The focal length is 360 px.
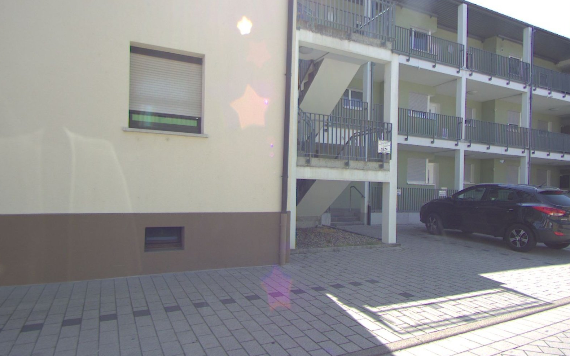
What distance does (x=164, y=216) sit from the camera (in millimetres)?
5762

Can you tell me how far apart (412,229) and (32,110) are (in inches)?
409

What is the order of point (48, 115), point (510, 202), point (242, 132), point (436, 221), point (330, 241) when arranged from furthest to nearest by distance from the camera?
1. point (436, 221)
2. point (510, 202)
3. point (330, 241)
4. point (242, 132)
5. point (48, 115)

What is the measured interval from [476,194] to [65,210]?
11617 millimetres

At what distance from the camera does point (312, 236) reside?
9174 millimetres

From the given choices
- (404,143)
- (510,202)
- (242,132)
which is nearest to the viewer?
(242,132)

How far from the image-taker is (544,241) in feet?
31.9

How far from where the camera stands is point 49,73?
16.7 ft

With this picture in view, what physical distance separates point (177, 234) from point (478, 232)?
971 cm

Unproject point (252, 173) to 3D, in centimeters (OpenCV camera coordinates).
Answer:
(-60, -8, 653)

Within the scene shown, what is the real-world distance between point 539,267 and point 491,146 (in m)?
11.4

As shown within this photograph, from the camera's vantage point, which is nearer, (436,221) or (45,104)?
(45,104)

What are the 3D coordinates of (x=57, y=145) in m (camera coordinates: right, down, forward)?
(-3.32, -0.45, 5.13)

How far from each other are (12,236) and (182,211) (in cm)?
235

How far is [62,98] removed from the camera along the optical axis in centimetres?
515

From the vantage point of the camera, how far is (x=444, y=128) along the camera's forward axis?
1871 centimetres

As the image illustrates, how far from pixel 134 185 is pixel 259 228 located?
229 centimetres

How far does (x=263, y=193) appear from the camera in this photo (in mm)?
6628

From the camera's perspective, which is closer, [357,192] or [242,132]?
[242,132]

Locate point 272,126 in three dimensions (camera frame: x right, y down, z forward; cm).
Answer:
(-24, -92, 673)

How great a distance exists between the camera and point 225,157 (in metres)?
6.29

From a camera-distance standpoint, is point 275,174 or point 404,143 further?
point 404,143

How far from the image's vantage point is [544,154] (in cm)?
1878
